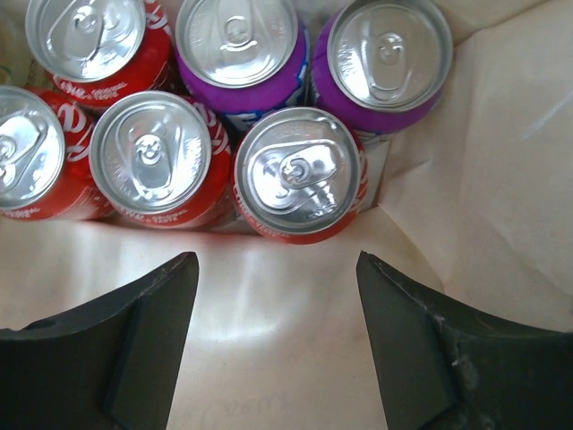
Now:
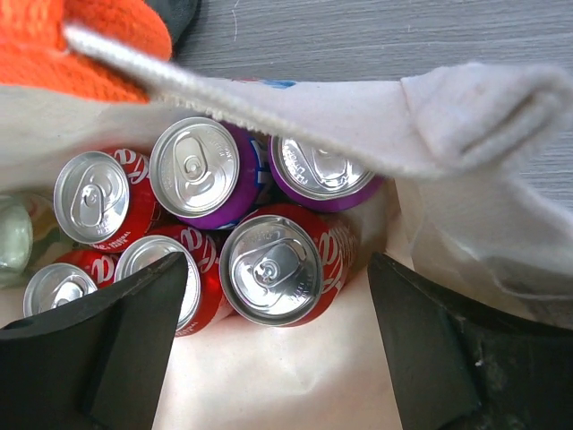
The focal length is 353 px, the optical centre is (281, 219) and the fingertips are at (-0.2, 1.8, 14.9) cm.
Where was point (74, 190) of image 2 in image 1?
[63, 7]
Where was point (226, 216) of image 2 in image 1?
[251, 102]
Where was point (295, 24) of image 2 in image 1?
out of view
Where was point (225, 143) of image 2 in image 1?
[281, 16]
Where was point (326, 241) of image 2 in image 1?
[362, 159]
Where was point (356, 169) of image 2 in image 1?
[412, 87]
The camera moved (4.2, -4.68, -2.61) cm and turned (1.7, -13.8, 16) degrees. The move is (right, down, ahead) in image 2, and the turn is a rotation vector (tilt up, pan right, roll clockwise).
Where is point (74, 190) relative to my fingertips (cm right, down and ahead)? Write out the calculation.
Same point in image 1: (63, 7)
Lens distortion: small
Without the rotation = (63, 7) rotated by (-1.7, 13.8, -16) degrees = (128, 93)
Disparity in y = 93 - 190 = -97 px
Pixels from centre = 93 - 219 = -126 px
Depth = (focal length · move down - pixels from centre · move ahead) / disparity = (353 · (-4.68) - (-126) · (-2.61)) / (-97) = (-1652.04 - 328.86) / (-97) = -1980.9 / (-97) = 20.4 cm
Right of the camera = (x - centre x) · depth / focal length = (74 - 281) · 20.4 / 353 = -12.0 cm
Down from the camera = (y - centre y) · depth / focal length = (190 - 219) · 20.4 / 353 = -1.7 cm
From the fingertips = (right, down, depth) - fingertips = (-12.0, -1.7, 20.4) - (-0.2, 1.8, 14.9) = (-11.8, -3.5, 5.5) cm
Between the fingers? no
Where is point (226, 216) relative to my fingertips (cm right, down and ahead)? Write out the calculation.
Same point in image 1: (251, 102)
Lens distortion: small
Without the rotation = (251, 102) rotated by (-1.7, 13.8, -16) degrees = (306, 115)
Disparity in y = 115 - 216 = -101 px
Pixels from centre = 115 - 219 = -104 px
Depth = (focal length · move down - pixels from centre · move ahead) / disparity = (353 · (-4.68) - (-104) · (-2.61)) / (-101) = (-1652.04 - 271.44) / (-101) = -1923.48 / (-101) = 19.0 cm
Right of the camera = (x - centre x) · depth / focal length = (226 - 281) · 19.0 / 353 = -3.0 cm
Down from the camera = (y - centre y) · depth / focal length = (216 - 219) · 19.0 / 353 = -0.2 cm
From the fingertips = (right, down, depth) - fingertips = (-3.0, -0.2, 19.0) - (-0.2, 1.8, 14.9) = (-2.8, -2.0, 4.1) cm
Between the fingers? no
